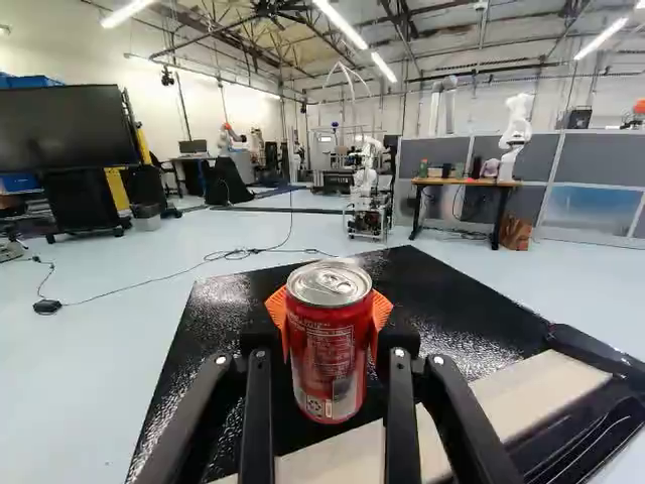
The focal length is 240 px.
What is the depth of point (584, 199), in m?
2.678
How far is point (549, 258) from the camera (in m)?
2.474
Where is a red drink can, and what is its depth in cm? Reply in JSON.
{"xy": [329, 354], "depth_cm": 15.0}
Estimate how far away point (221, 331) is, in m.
0.326
